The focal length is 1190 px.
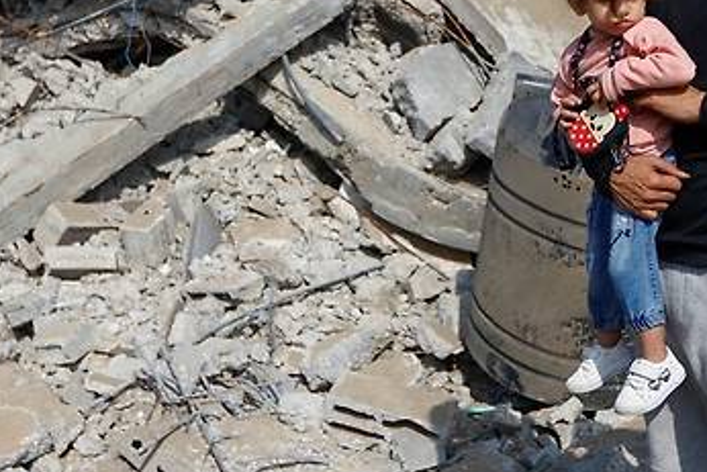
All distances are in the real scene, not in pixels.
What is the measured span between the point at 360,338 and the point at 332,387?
25cm

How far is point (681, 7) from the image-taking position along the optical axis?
7.74 ft

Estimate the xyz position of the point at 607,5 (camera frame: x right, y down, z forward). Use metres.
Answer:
(0.54, -0.49, 2.45)

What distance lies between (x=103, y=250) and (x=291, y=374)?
1.11 metres

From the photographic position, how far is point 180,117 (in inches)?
228

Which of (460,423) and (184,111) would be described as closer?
(460,423)

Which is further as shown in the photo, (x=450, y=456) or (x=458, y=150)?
(x=458, y=150)

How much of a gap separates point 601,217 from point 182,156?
12.8 feet

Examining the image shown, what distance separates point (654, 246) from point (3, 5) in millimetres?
5505

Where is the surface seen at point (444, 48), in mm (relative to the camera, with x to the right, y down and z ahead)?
(450, -934, 5841)

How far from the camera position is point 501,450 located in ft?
14.9

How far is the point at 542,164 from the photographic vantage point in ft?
14.4

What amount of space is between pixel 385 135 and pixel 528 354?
1604 millimetres

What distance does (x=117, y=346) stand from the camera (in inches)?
202

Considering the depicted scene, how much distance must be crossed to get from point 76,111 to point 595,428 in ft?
10.1

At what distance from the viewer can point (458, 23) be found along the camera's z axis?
585 centimetres

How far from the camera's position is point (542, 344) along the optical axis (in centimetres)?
456

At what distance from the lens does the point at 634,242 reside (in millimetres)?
2442

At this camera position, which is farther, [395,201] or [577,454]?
[395,201]

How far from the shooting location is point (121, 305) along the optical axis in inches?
212

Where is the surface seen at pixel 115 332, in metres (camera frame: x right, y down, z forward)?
(-1.01, 0.41, 5.22)
